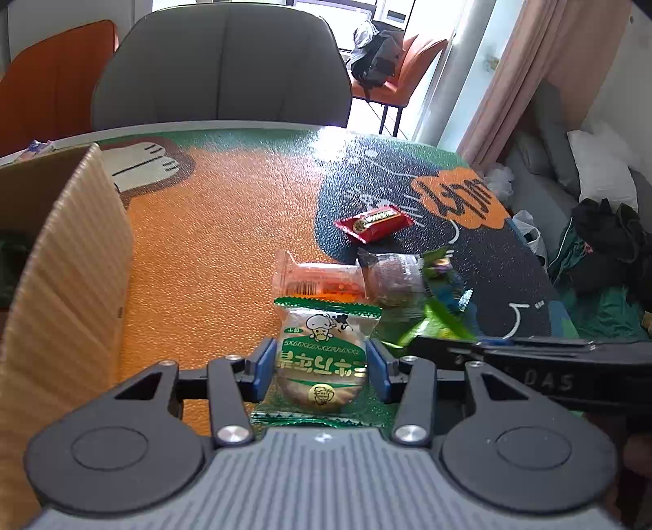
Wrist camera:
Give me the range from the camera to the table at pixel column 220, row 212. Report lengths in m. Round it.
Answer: Approximately 0.25 meters
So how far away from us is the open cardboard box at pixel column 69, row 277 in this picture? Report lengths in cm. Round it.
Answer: Approximately 10 centimeters
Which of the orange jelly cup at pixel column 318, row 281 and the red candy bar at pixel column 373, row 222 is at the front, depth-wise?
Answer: The orange jelly cup
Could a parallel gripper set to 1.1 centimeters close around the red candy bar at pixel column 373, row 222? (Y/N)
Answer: N
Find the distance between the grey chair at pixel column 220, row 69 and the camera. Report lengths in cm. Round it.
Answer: Approximately 45 centimeters
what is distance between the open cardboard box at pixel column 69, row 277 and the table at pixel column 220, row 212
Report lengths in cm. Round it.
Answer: Approximately 16 centimeters
